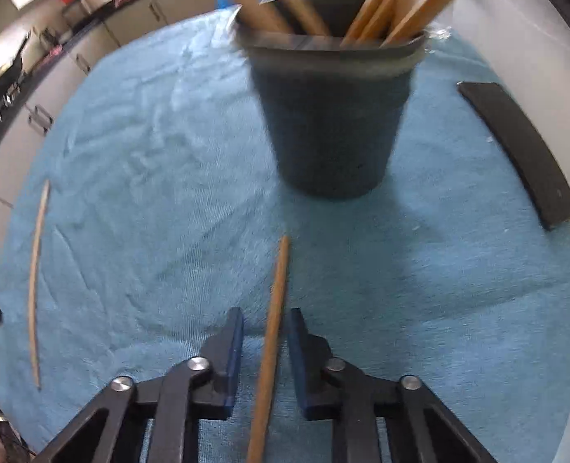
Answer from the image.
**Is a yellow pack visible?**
No.

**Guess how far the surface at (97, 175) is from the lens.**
19.9cm.

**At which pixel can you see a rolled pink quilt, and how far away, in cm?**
I can't tell, because I don't see any rolled pink quilt.

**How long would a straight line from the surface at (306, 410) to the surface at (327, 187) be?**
11.0cm.

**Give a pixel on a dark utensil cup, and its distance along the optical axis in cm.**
(329, 121), 9.2cm

